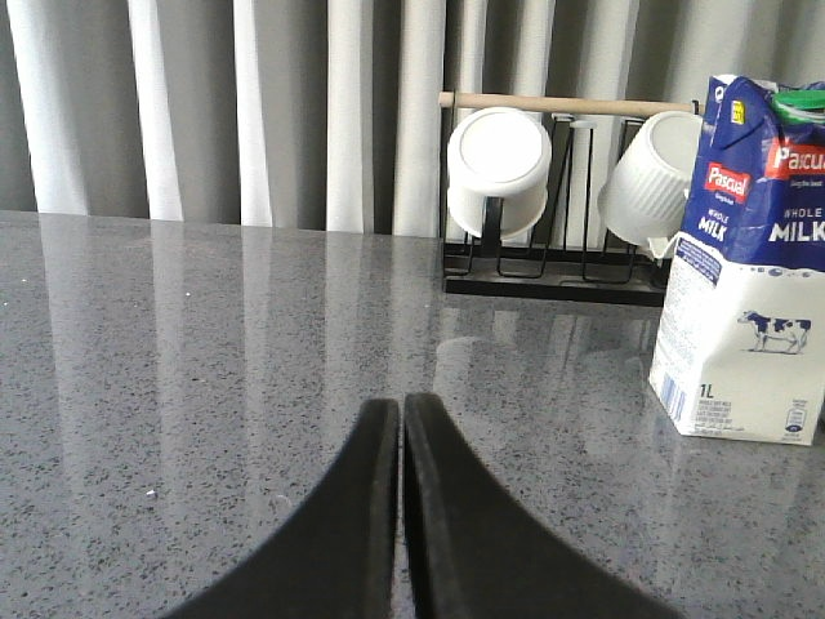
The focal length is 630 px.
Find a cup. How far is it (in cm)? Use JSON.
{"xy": [499, 147], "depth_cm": 51.9}
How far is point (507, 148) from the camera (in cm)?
51.7
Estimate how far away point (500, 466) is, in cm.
33.6
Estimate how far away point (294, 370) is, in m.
0.427
